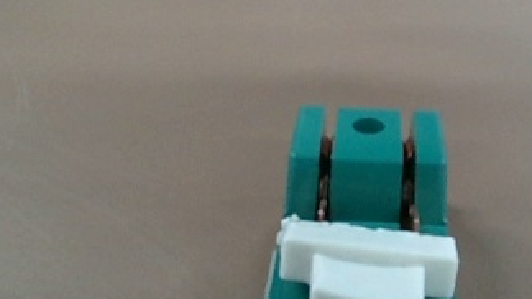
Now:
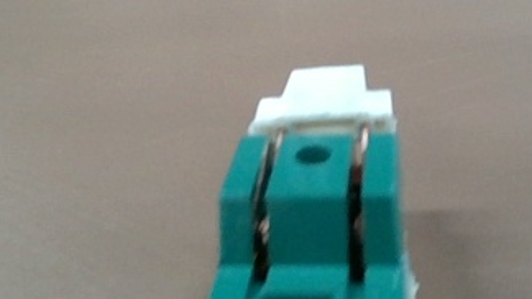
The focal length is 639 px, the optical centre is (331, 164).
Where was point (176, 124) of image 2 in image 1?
[202, 97]
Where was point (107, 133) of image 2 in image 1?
[135, 102]
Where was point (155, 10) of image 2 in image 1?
out of view
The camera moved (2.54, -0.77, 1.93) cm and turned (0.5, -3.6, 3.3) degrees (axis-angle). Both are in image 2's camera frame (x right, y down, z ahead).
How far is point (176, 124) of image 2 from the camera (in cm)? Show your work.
Same point in image 1: (202, 97)
Lens distortion: small
With the camera's turn undone = (202, 97) rotated by (-0.5, 3.6, -3.3) degrees = (240, 110)
Shift in x = 240 - 176 = 64 px
Pixels from centre = 240 - 331 = -91 px
Depth = (focal length · move right - pixels from centre · move ahead) / shift = (639 · 2.54 - (-91) · 1.93) / 64 = (1623.06 - (-175.63)) / 64 = 1798.69 / 64 = 28.1 cm
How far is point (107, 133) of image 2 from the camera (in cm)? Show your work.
Same point in image 1: (135, 102)
Lens distortion: small
With the camera's turn undone = (135, 102) rotated by (-0.5, 3.6, -3.3) degrees = (175, 119)
Shift in x = 175 - 107 = 68 px
Pixels from centre = 175 - 331 = -156 px
Depth = (focal length · move right - pixels from centre · move ahead) / shift = (639 · 2.54 - (-156) · 1.93) / 68 = (1623.06 - (-301.08)) / 68 = 1924.14 / 68 = 28.3 cm
